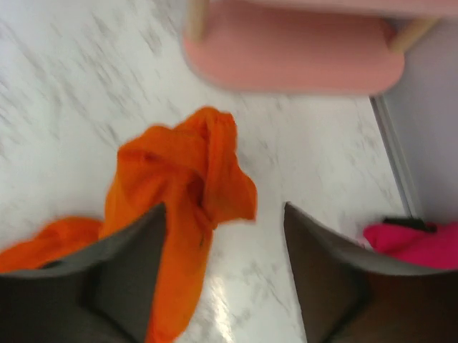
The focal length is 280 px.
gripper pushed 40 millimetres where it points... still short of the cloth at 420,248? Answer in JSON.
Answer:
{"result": true}
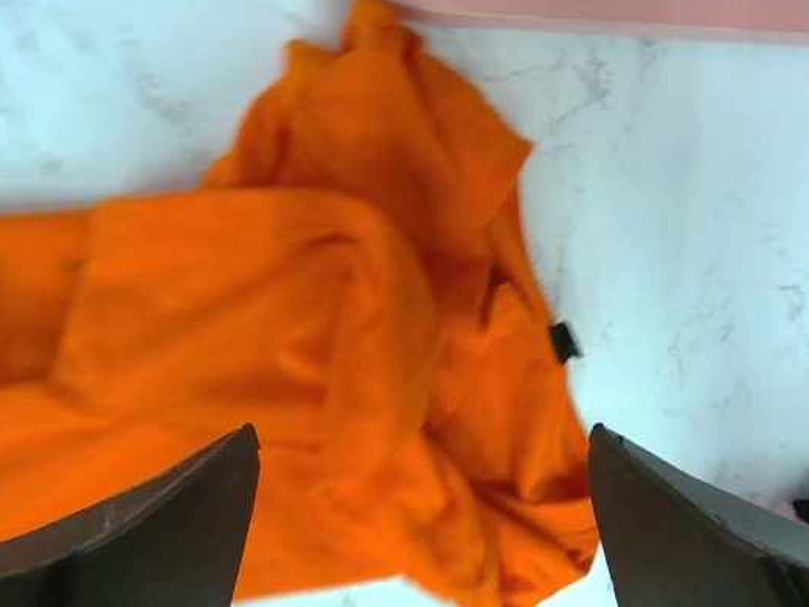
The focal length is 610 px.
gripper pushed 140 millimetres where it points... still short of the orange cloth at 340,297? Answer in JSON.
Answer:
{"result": false}
